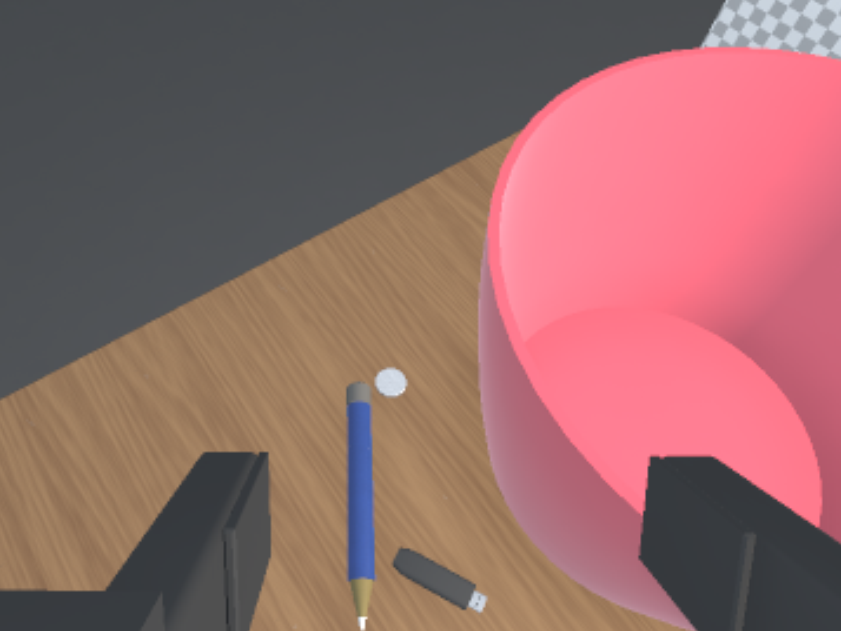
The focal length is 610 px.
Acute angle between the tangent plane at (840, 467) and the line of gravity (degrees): 15°
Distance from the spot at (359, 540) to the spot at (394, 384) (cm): 9.4cm
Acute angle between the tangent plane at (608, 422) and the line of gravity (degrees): 90°
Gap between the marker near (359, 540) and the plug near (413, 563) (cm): 0.9cm
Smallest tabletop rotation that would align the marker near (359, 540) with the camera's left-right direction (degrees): 86°
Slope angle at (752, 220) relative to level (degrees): 79°
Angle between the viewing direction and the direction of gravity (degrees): 34°
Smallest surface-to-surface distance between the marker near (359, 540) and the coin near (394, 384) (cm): 0.6cm
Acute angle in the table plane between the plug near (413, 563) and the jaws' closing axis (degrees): 28°
